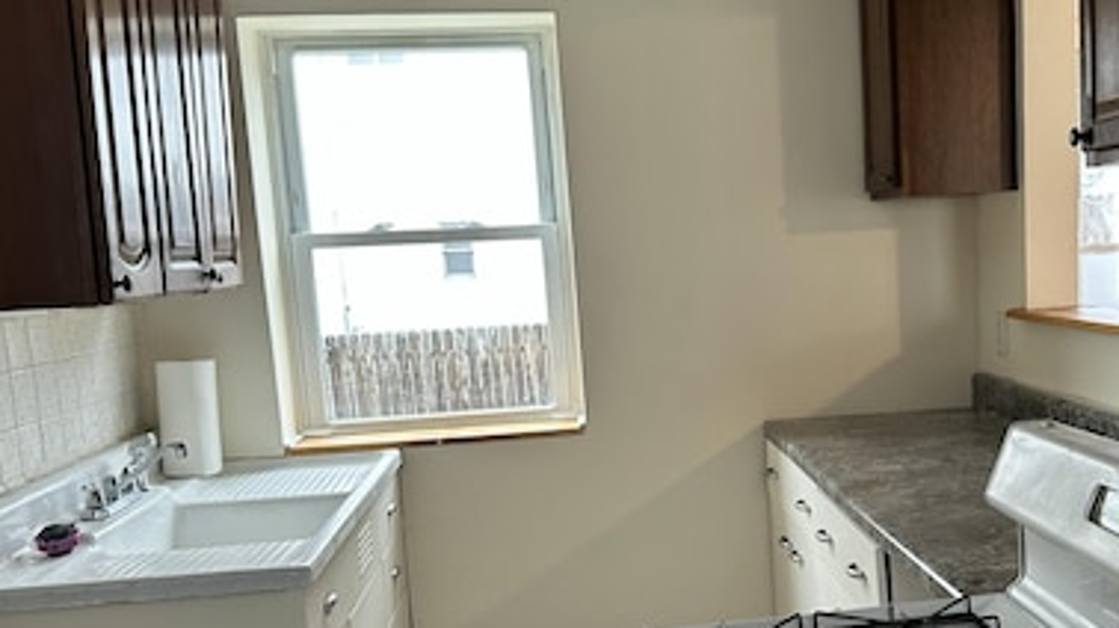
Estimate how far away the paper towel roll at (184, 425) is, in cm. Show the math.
Edge pixels: (184, 360), (193, 478)
True size ≈ 30.9 cm
Size in pixels = √((193 - 184)² + (478 - 360)²) = 118 px
Focal length ≈ 1230 px
Distance = focal length × true size / size in pixels = 1230 × 30.9 / 118 = 322.1 cm
